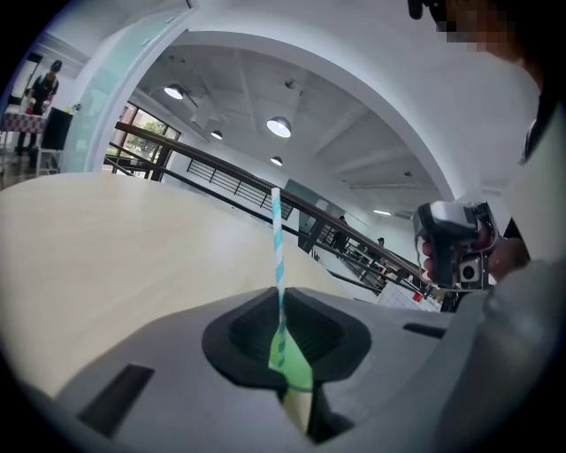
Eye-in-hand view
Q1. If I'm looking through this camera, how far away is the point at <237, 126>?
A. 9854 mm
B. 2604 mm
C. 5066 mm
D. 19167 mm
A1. C.

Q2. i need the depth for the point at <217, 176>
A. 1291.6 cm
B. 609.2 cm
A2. B.

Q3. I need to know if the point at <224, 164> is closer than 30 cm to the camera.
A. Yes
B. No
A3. B.

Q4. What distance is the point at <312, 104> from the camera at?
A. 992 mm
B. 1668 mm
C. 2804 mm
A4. C.

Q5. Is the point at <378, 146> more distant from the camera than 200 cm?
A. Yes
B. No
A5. A.

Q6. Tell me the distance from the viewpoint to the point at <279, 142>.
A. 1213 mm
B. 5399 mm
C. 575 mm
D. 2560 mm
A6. B.

